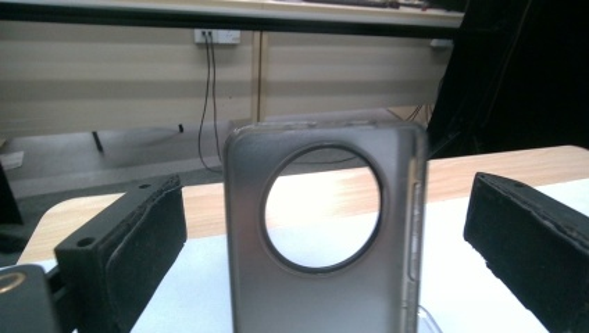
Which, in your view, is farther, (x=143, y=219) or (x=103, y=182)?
(x=103, y=182)

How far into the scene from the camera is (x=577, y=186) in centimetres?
37.9

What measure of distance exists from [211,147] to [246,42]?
602mm

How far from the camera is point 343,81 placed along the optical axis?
4.863ft

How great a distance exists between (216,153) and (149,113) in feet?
1.450

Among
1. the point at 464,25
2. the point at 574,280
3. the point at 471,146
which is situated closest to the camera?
the point at 574,280

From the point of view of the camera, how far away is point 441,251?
26.6 centimetres

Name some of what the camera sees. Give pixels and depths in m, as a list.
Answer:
- case [327, 243]: 0.262 m

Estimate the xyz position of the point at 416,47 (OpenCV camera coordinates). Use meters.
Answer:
(0.615, -0.604, 1.524)

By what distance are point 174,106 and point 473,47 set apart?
3.978 ft

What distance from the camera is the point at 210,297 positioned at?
21.1 centimetres

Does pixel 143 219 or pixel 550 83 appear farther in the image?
pixel 550 83

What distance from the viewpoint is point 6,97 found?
101.6 cm

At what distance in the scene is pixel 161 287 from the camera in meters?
0.214

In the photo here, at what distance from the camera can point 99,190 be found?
1.329 m

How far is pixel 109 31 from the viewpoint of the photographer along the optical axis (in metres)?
1.027

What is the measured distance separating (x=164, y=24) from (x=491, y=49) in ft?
3.913

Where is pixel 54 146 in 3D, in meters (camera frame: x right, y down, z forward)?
(-1.262, -0.106, 1.570)
